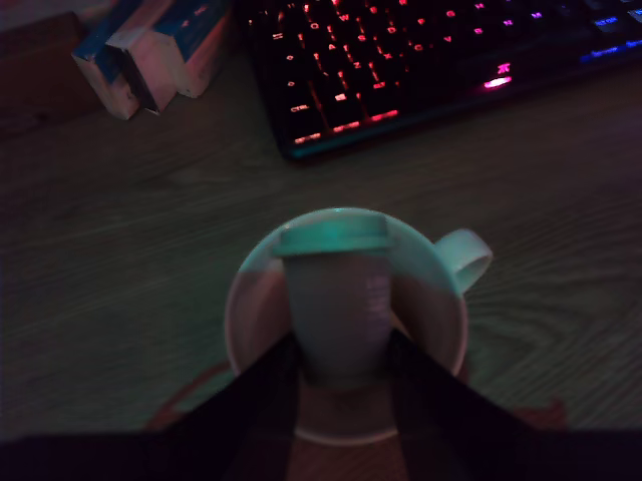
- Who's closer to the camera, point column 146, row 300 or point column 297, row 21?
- Point column 146, row 300 is closer to the camera.
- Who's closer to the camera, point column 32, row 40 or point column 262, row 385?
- Point column 262, row 385 is closer to the camera.
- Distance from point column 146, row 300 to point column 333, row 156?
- Looks like 13.9 centimetres.
